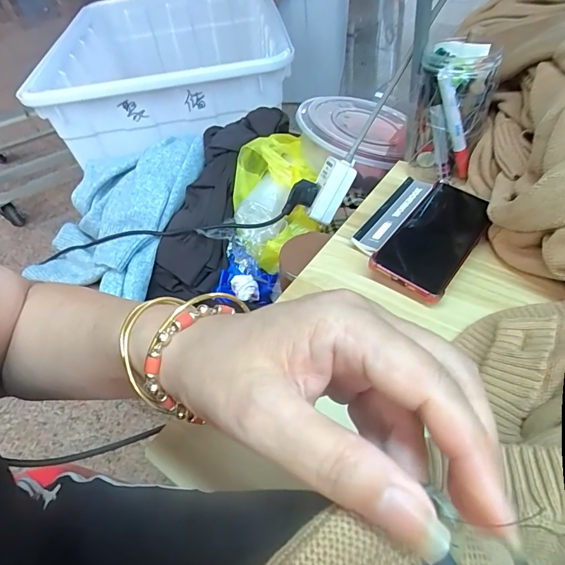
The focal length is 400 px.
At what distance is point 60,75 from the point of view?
1201 mm

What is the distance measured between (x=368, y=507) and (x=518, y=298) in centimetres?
34.7

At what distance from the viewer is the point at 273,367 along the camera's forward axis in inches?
5.42

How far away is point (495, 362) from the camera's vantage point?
32.3 cm

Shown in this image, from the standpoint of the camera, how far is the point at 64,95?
100.9cm

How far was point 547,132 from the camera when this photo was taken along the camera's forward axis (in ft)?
1.215

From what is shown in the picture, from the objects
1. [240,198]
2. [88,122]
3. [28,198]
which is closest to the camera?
[240,198]

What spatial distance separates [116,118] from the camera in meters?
1.082

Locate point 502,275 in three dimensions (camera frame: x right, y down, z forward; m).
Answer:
(0.226, -0.008, 0.406)

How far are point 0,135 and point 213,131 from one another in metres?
1.821

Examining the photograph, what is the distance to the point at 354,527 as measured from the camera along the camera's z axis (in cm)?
12.3

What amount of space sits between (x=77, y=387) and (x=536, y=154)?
448 millimetres

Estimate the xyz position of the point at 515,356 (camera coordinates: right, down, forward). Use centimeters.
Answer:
(18.7, 5.9, 31.7)

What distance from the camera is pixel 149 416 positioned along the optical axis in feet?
3.596

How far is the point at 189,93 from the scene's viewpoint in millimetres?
1045

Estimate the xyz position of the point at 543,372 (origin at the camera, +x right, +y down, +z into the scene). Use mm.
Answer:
(198, 68, 301)

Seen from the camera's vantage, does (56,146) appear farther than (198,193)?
Yes

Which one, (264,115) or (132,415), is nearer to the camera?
(264,115)

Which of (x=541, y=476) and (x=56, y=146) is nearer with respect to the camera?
(x=541, y=476)

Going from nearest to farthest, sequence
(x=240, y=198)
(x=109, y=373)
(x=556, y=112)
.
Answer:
(x=109, y=373)
(x=556, y=112)
(x=240, y=198)

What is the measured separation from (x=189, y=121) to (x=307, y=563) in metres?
1.168

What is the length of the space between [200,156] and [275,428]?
64.9cm
